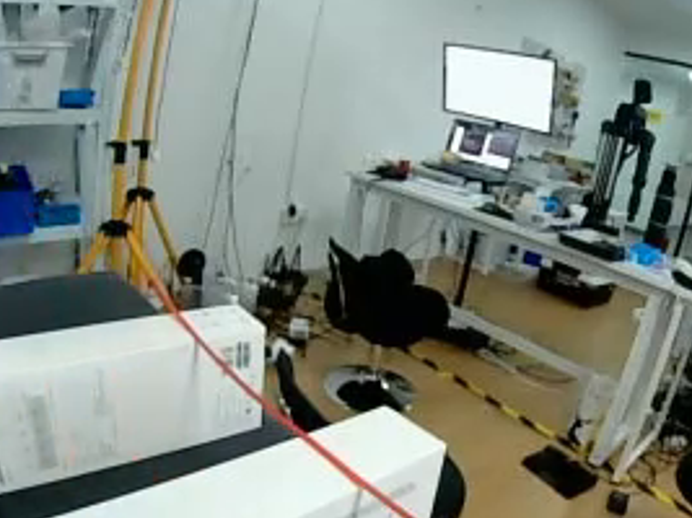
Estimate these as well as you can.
Depth of the point at (535, 413) from the viewer? Measure in m. Roughly is fine. 2.1 m.
So how far away from us is the point at (638, 379) in this picture? Measure in m. Roughly is fine. 1.6 m.
From the viewpoint of this shot, is the point at (180, 293) under 1.1 m away? No.
What's the depth to the point at (364, 151)? Measure in m. Roughly is fine. 3.4 m.
What's the z-distance of the point at (553, 498) from the camera? Measure in m. Roughly is fine. 1.6 m.
the depth at the point at (161, 490)? Measure in m. Roughly is fine. 0.3 m.
What depth does the camera see the point at (208, 410) at? Measure in m. Roughly is fine. 0.5 m.
